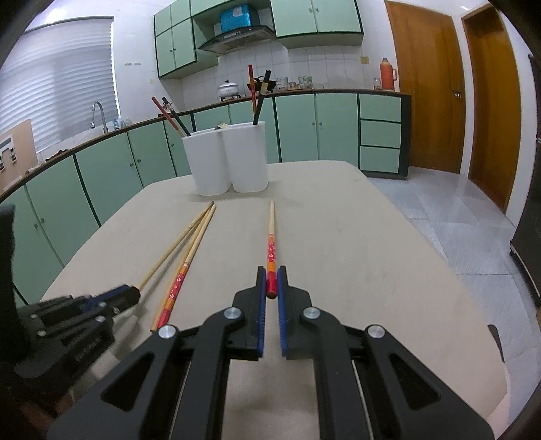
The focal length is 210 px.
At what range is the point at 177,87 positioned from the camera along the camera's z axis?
2.218m

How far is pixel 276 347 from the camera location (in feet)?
0.433

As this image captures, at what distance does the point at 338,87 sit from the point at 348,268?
2.259 m

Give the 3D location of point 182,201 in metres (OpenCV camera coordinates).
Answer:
(-0.173, -0.037, 0.387)

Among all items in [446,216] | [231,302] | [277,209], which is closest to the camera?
[231,302]

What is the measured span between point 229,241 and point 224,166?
0.567ft

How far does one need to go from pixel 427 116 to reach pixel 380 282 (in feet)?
8.032

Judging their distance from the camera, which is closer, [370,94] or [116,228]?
[116,228]

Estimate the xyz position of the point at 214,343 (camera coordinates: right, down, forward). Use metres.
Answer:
(-0.019, 0.042, 0.061)

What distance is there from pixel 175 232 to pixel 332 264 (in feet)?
0.734

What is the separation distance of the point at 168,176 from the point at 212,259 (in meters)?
1.847

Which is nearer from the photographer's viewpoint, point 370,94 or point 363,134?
point 370,94

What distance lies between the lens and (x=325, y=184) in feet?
1.227

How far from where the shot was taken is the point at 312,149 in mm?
1779

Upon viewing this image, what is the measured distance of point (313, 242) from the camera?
0.234m

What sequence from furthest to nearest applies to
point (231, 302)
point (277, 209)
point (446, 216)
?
point (446, 216) > point (277, 209) > point (231, 302)

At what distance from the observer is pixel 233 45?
168.4cm

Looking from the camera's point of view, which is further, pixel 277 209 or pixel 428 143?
pixel 428 143

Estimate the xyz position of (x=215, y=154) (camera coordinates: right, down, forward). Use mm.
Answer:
(-98, -116, 350)

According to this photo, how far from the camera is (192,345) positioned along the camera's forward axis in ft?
0.218

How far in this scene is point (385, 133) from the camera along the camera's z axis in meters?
1.460

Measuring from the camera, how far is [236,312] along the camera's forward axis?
0.079m

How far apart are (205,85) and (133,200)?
8.224ft
